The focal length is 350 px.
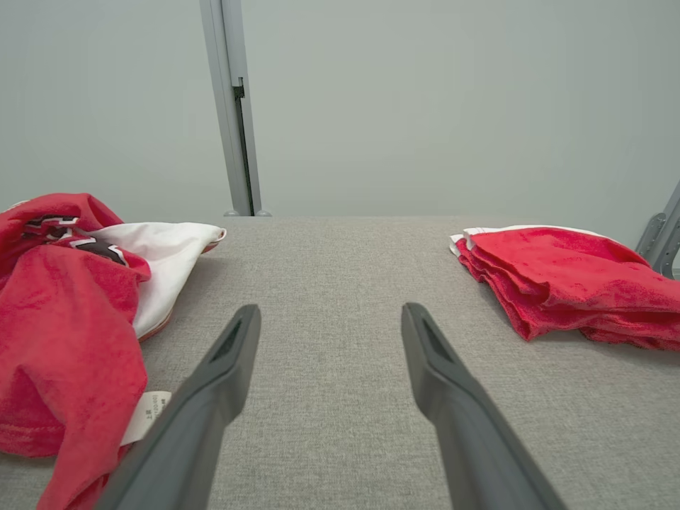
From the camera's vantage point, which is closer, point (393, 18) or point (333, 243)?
point (333, 243)

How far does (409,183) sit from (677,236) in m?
0.700

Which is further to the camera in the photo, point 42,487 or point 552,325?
point 552,325

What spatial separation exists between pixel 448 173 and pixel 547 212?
0.267 m

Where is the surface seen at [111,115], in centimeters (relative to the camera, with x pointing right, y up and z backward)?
(-45.6, 27.9, -68.9)

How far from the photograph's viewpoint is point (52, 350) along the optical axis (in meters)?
0.147

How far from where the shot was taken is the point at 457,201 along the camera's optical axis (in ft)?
2.684

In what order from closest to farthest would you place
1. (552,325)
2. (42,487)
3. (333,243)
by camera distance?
(42,487)
(552,325)
(333,243)

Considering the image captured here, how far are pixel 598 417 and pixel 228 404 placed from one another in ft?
0.744

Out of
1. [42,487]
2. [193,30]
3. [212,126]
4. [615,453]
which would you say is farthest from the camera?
[212,126]

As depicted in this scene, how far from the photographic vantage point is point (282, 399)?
198 millimetres

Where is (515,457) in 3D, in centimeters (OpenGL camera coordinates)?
(3.2, -3.6, -6.1)

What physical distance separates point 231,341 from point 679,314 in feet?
0.921

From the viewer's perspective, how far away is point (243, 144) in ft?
2.463

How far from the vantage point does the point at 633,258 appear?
327 mm

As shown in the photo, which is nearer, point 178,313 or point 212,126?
point 178,313

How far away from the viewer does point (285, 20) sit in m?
0.642

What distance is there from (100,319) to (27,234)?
0.108 meters

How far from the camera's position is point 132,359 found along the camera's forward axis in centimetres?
16.4

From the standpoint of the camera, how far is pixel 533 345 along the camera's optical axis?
24.8 cm

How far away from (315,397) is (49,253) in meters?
0.182

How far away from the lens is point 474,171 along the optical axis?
0.789 metres

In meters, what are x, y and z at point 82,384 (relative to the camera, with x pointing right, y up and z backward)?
(-0.111, -0.055, -0.139)
